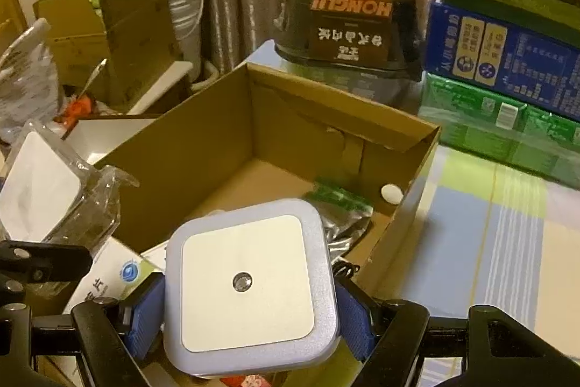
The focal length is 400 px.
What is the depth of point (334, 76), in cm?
50.7
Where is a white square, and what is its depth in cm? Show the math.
Location: (221, 316)
Opposite edges: (181, 292), (308, 274)
Span in the image = √((308 - 181)² + (292 - 274)²) = 128 px
Physical span ≈ 4.2 cm
Depth = focal length · physical span / span in the image = 400 · 4.2 / 128 = 13.1 cm
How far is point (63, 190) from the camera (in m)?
0.18
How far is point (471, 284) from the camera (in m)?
0.34
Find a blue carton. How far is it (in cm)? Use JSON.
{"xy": [490, 53], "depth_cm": 38.5}
